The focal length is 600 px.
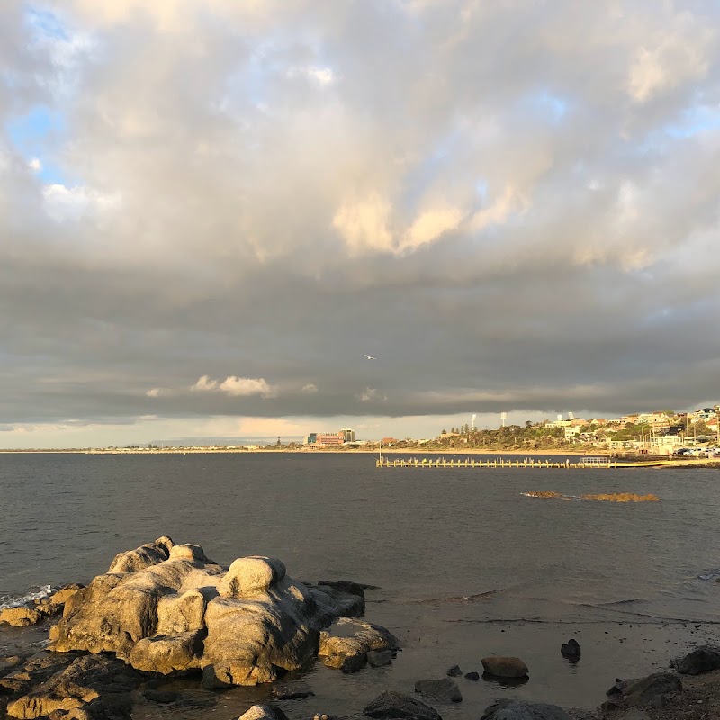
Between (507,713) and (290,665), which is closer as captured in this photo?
(507,713)

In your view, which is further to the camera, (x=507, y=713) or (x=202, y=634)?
(x=202, y=634)

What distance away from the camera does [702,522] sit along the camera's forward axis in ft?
211

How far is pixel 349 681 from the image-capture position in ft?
69.9

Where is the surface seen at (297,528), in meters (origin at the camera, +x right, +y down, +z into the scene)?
(-6.46, 17.42, 61.59)

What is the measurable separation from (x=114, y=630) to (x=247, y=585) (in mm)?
5364

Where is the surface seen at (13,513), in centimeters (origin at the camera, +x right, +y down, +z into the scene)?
(-4528, 2008, 7806)

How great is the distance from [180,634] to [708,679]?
60.4ft

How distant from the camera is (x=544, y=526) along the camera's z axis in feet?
206

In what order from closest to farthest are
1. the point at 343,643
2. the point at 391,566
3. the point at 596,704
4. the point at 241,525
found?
the point at 596,704
the point at 343,643
the point at 391,566
the point at 241,525

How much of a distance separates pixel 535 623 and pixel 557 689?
8304 mm

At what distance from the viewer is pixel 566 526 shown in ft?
204

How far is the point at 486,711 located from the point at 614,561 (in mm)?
30099

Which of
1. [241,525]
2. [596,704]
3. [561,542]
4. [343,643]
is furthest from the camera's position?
[241,525]

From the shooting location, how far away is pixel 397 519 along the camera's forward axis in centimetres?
6869

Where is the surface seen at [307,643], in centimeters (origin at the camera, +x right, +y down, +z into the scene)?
(-206, 1107, 2333)

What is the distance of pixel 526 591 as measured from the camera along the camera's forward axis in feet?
114

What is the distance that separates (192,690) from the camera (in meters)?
20.1

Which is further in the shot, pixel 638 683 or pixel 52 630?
pixel 52 630

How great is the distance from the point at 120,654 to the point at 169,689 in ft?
12.3

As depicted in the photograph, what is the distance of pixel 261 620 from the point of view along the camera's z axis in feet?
73.4

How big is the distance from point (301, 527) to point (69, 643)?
3935 centimetres

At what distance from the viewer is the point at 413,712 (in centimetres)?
1733
